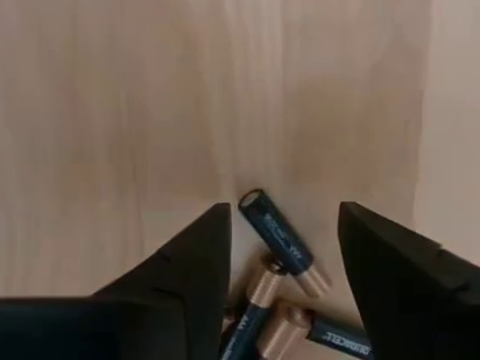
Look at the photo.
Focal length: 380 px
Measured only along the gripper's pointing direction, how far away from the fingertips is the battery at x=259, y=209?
0.009 meters
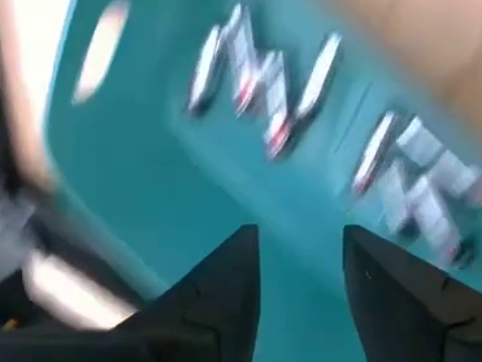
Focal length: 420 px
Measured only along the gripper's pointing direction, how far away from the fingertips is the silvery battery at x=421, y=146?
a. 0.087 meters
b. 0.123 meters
a
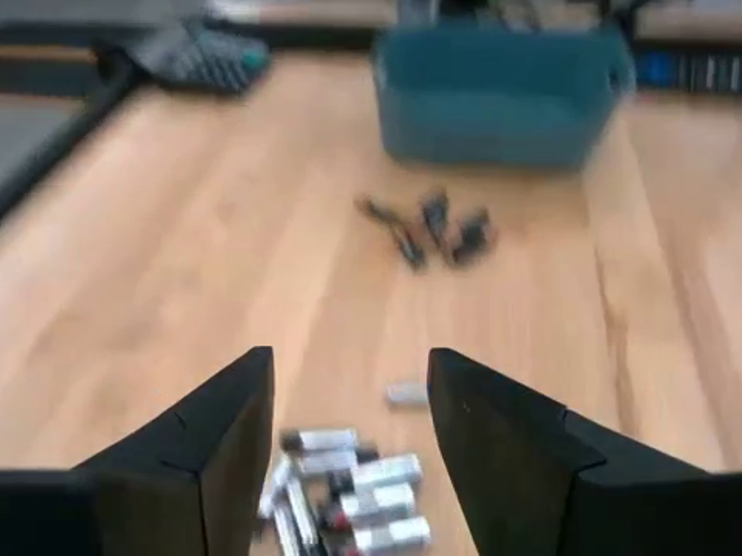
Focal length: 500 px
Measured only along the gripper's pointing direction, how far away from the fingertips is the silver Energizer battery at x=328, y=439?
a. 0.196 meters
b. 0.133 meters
b
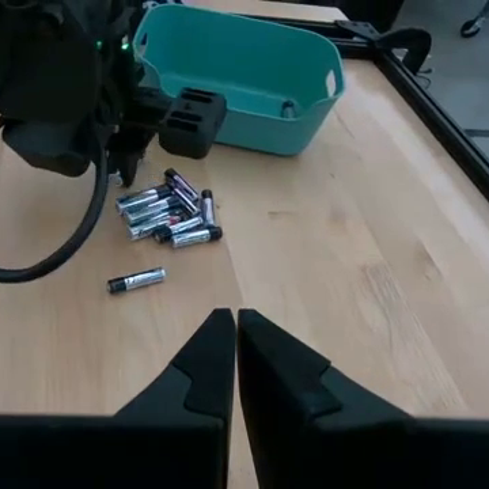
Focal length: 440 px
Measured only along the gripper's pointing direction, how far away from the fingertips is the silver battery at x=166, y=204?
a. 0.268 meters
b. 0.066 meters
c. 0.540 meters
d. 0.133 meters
a
